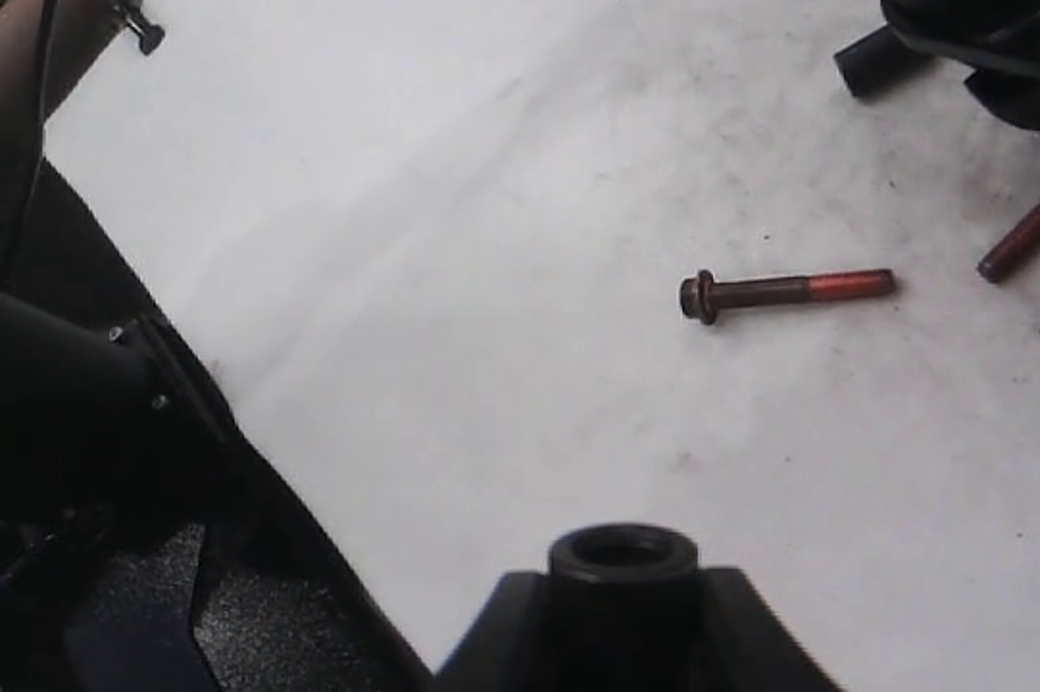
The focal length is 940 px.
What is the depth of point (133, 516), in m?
0.454
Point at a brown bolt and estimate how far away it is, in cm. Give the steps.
Location: (706, 296)
Edges: (679, 296), (875, 296)
Size in pixels = 875 - 679 = 196 px
Physical size ≈ 6.9 cm
Distance = focal length × physical size / size in pixels = 940 × 6.9 / 196 = 33.1 cm
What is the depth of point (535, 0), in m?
0.471
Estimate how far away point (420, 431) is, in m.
0.398
